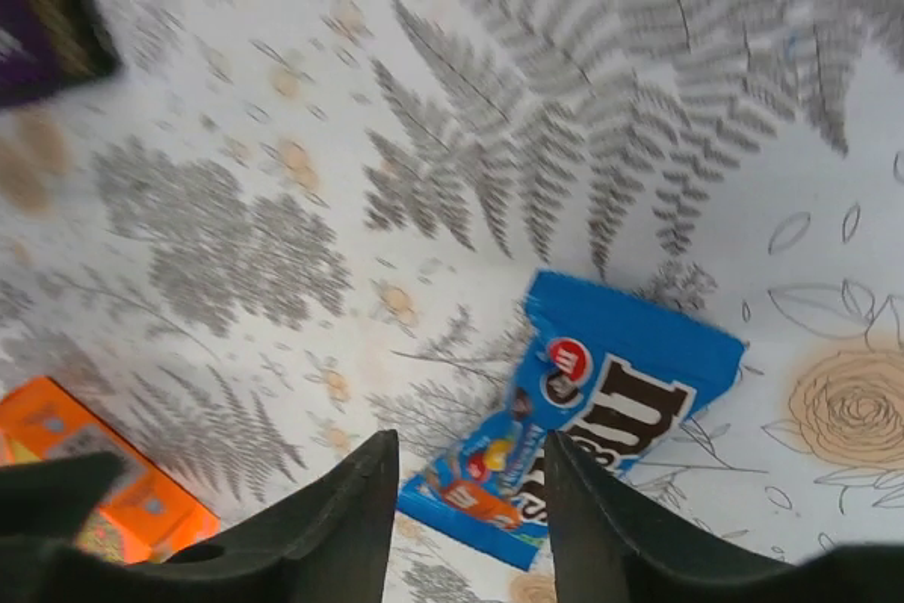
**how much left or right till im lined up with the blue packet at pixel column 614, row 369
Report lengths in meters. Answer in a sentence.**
The lateral shift required before the jaws line up with the blue packet at pixel column 614, row 369 is 0.040 m to the right.

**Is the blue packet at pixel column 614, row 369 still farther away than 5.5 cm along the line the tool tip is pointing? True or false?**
False.

